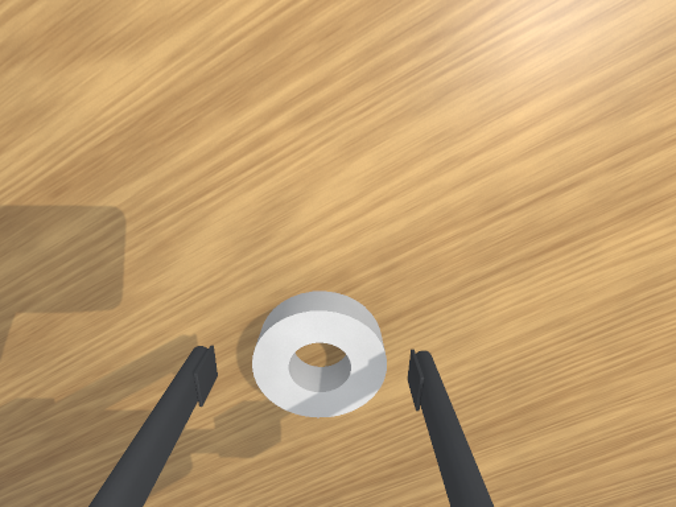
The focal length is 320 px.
**How far forward until the jaws are level with the roll of tape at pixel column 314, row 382?
[1] 14 mm [2] 29 mm**
1

**Left of the end effector or right of it, where's point column 173, row 122?
[1] left [2] right**
1

**What planar move lines the claw up with point column 202, row 270, no forward motion?
[1] 57 mm to the left, then 37 mm down [2] 57 mm to the left, then 37 mm up [3] 57 mm to the right, then 37 mm down [4] 57 mm to the right, then 37 mm up**
2

**Which way, and how far, should the hand shift sideways to be centered on point column 586, row 314?
[1] 149 mm to the left [2] 149 mm to the right**
2

**Is the gripper pointing at the roll of tape tightly enough, meaning within 40 mm?
[1] No [2] Yes**
2

**Vertically, in the tool's frame, how far is it from the tool tip's line to point column 173, row 122?
[1] 107 mm up [2] 107 mm down**
1

